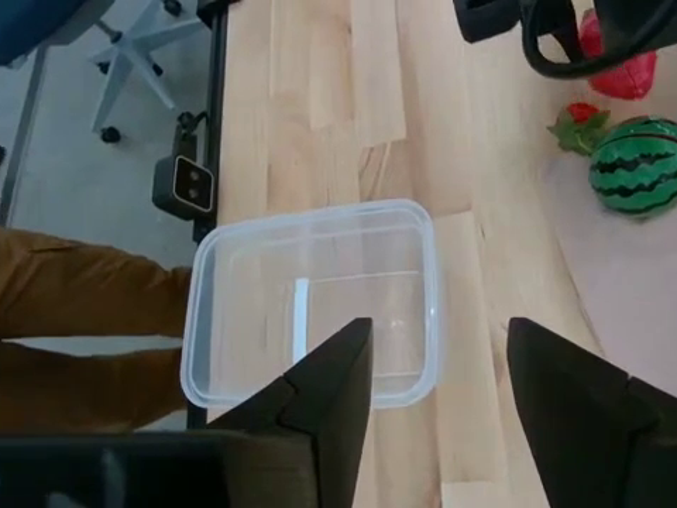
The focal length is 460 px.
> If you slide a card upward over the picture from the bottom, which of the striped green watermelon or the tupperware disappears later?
the striped green watermelon
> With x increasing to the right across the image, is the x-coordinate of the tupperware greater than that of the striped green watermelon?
no
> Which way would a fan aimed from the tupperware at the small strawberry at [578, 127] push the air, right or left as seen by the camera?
right
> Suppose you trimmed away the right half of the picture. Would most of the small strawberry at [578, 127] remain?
no
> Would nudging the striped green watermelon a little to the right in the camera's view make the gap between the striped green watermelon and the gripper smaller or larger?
larger
